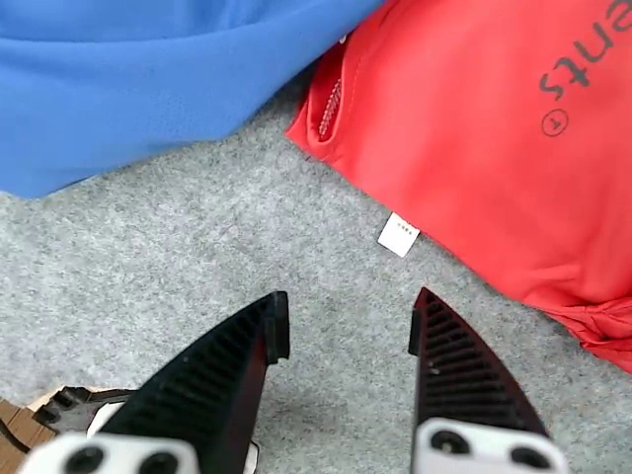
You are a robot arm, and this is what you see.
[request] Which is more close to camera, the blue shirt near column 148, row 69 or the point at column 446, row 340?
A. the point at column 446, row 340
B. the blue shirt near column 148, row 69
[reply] A.
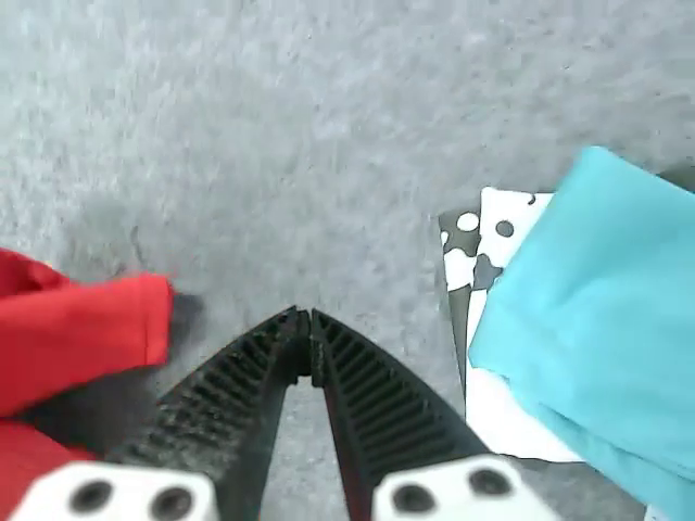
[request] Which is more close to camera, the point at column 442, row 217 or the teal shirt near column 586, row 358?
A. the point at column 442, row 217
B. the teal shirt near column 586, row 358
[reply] B.
